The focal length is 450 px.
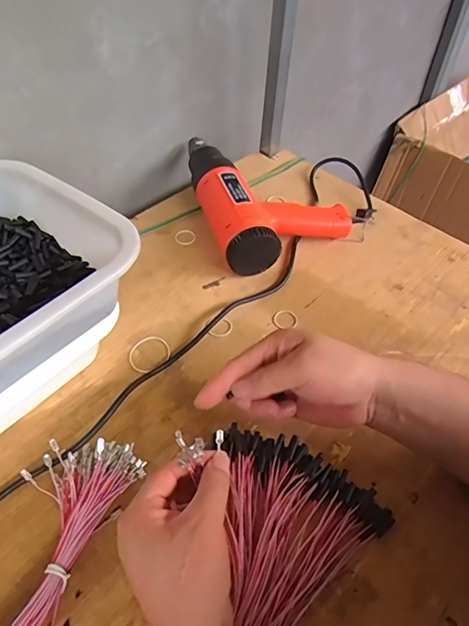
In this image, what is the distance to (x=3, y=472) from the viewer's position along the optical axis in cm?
41.3

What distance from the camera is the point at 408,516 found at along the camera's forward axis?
1.309ft

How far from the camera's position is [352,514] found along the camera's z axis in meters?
0.392

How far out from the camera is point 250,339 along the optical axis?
20.62 inches

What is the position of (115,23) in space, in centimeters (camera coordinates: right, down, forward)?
(-14.9, -36.2, 56.1)

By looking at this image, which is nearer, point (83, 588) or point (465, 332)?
point (83, 588)

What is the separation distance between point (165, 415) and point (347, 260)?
0.329 m

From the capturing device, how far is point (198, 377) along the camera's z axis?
481 millimetres

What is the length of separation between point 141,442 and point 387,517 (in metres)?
0.232

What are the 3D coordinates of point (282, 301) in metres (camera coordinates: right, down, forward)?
(0.061, -0.015, 0.572)

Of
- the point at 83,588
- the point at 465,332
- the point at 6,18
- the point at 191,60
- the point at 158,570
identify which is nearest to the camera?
the point at 158,570

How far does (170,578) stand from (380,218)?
56.8 cm

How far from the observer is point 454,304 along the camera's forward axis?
1.876 feet

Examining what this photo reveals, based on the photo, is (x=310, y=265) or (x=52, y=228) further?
(x=310, y=265)

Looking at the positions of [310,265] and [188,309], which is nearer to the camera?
[188,309]

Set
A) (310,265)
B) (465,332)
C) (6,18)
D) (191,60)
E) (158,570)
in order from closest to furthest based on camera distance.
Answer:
1. (158,570)
2. (6,18)
3. (465,332)
4. (310,265)
5. (191,60)

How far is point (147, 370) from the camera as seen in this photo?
490mm

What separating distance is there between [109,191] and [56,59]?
0.184m

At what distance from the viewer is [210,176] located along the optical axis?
0.612m

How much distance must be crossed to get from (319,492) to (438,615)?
0.409 ft

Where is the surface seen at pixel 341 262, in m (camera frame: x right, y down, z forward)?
(0.146, -0.068, 0.612)

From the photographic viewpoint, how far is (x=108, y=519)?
0.389 m

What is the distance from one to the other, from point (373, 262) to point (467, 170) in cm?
79.8
